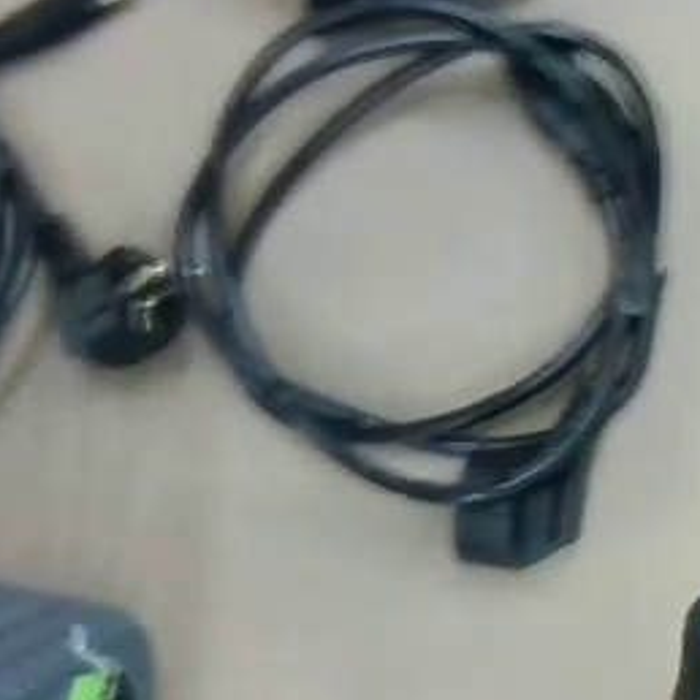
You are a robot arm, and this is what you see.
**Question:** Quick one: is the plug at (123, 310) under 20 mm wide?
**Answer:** No

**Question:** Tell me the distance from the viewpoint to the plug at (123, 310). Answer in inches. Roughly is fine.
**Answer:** 12

